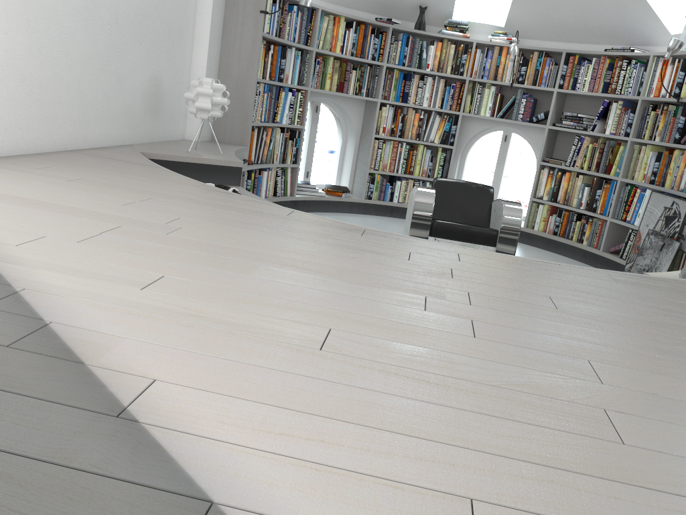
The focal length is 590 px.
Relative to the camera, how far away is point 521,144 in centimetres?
3007

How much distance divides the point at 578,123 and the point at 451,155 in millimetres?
1352

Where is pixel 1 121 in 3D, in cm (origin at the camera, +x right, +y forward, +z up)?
(-164, 285, 56)

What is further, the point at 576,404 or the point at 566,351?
the point at 566,351

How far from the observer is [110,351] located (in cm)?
110

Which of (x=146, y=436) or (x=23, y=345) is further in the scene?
(x=23, y=345)

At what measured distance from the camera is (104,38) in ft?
11.7

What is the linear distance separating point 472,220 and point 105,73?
9.63 feet

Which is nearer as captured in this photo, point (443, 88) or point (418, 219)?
point (418, 219)

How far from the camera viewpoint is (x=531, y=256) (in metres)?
5.91

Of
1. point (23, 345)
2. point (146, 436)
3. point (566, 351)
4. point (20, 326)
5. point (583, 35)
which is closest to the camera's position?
point (146, 436)

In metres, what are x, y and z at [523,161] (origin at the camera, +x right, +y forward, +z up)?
(9.19, 30.24, 3.99)

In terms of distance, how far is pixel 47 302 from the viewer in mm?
1276

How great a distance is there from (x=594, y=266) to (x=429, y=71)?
2.67 m

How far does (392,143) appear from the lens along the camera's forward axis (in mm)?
6652

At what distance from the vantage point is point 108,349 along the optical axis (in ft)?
3.64

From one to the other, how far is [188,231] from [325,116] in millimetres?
24854

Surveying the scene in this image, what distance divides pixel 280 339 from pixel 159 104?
359cm

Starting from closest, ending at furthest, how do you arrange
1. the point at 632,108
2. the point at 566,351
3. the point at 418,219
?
the point at 566,351 → the point at 418,219 → the point at 632,108

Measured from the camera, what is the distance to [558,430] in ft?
3.53

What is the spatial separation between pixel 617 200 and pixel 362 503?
558cm

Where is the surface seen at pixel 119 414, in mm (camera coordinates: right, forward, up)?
(-344, 914, -268)

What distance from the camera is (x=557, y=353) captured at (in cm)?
145
